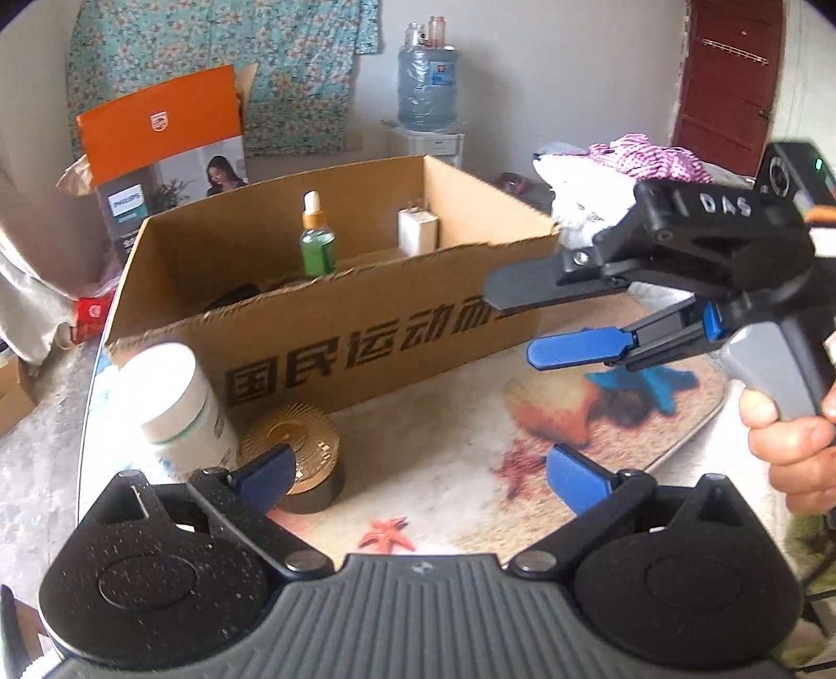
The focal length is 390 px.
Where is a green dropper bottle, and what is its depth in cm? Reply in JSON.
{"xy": [316, 246], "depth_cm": 36.6}
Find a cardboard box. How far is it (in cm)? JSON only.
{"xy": [366, 335], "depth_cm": 24.3}
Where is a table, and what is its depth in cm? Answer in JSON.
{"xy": [471, 470], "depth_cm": 24.7}
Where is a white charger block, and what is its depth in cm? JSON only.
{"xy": [418, 233], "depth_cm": 41.6}
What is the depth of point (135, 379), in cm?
15.3
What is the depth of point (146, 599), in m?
0.041
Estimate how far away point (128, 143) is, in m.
0.671
